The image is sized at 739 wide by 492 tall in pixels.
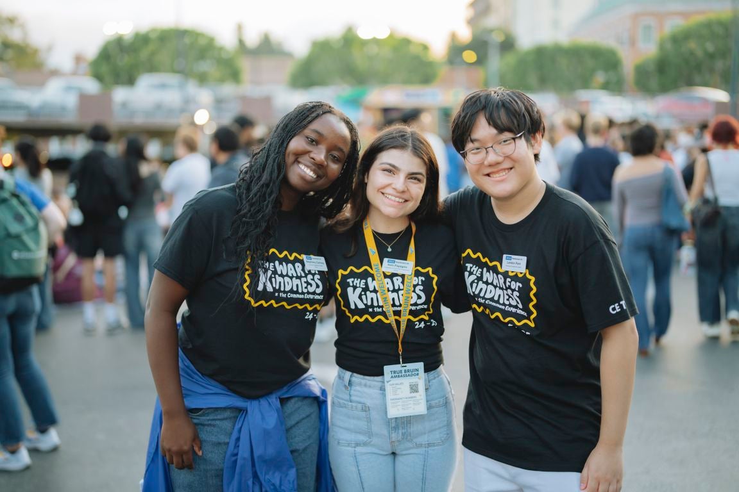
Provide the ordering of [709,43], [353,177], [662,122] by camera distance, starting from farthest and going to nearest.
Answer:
[709,43]
[662,122]
[353,177]

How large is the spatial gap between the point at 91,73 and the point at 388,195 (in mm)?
57537

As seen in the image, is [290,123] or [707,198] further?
[707,198]

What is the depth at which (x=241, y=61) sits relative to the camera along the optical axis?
2549 inches

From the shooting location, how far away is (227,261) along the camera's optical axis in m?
2.39

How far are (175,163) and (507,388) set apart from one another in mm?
6034

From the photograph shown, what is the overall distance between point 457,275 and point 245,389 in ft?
2.88

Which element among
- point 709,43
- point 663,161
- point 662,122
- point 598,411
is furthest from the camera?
point 709,43

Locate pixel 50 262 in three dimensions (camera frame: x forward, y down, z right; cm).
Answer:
(843, 21, -387)

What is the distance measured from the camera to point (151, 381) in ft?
19.5

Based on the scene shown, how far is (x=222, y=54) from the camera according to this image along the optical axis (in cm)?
6222

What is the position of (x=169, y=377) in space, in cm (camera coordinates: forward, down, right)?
(237, 45, -68)

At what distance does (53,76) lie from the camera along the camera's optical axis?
54.8 metres

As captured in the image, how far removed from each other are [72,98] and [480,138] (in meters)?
35.0

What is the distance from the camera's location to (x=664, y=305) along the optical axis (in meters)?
6.60

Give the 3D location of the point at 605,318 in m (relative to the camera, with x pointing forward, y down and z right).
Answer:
(2.15, 0.23, 0.73)

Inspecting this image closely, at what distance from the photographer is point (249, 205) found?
2.42 m

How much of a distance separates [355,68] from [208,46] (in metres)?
13.8

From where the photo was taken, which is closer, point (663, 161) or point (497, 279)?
point (497, 279)

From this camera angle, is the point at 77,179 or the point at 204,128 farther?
the point at 204,128

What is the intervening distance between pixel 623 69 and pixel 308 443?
207 feet

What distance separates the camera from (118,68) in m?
51.7

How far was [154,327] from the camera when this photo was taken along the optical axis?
236cm
